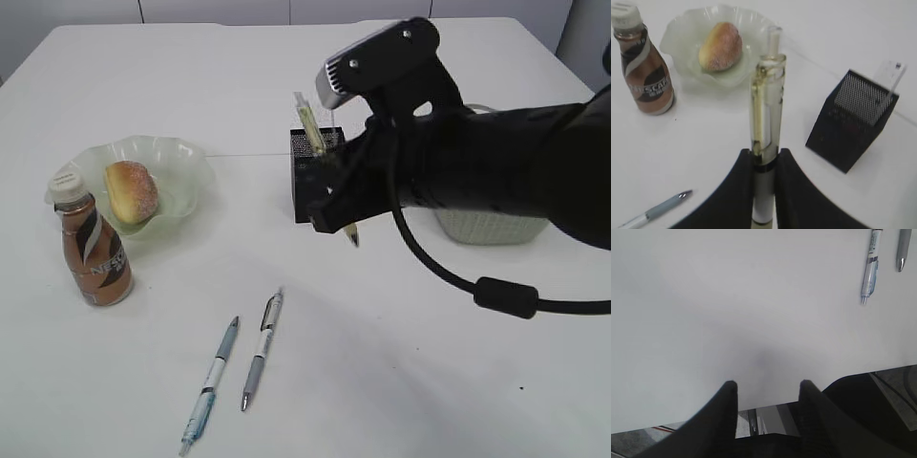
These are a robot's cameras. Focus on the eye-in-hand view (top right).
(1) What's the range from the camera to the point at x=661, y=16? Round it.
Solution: Looks like 54 cm.
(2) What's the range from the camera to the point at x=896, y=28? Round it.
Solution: Looks like 60 cm.
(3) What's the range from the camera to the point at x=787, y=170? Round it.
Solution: Looks like 9 cm.
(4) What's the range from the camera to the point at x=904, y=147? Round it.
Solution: Looks like 39 cm.
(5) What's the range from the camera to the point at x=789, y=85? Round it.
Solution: Looks like 45 cm.
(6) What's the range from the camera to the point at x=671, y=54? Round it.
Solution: Looks like 40 cm.
